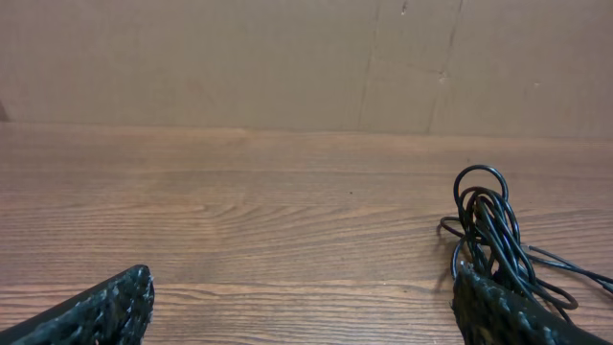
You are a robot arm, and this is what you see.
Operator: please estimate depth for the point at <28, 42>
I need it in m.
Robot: In this image, the depth of the point at <28, 42> is roughly 0.507 m.
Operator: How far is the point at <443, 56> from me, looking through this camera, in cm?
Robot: The range from the camera to the point at <443, 56> is 56.6 cm.
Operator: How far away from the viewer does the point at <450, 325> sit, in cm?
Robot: The camera is separated from the point at <450, 325> by 26.9 cm.
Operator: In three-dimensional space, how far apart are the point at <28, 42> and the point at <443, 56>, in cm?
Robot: The segment joining the point at <28, 42> and the point at <443, 56> has a length of 71.1 cm.
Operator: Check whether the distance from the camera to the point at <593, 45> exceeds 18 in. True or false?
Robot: True.
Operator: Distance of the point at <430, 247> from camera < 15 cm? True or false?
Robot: False.
